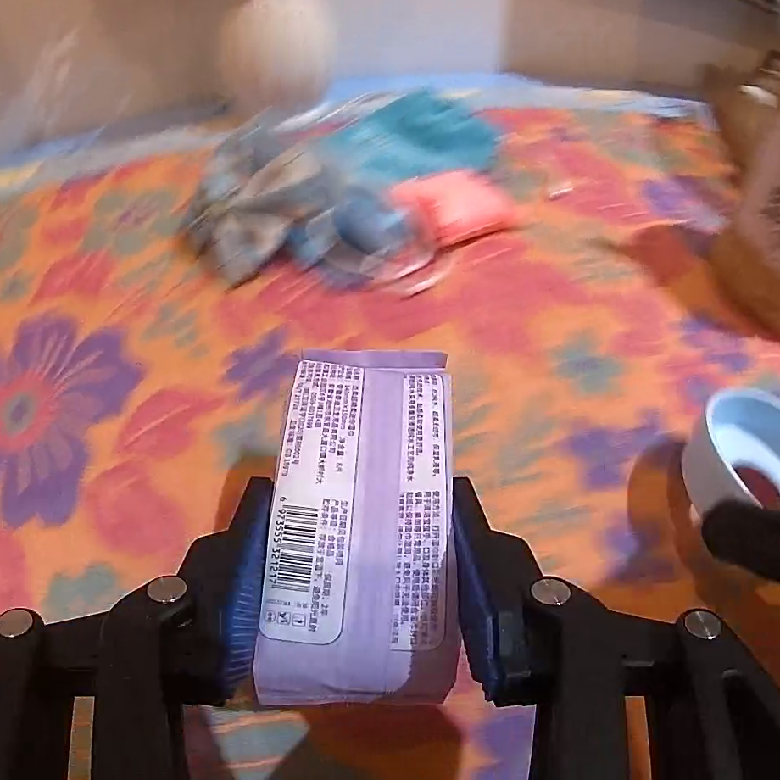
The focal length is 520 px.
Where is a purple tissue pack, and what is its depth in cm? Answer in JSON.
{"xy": [359, 620], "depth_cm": 8.9}
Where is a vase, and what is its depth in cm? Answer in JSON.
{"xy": [278, 41], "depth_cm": 31.1}
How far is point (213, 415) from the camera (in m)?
0.190
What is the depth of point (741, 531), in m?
0.105
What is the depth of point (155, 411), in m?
0.190
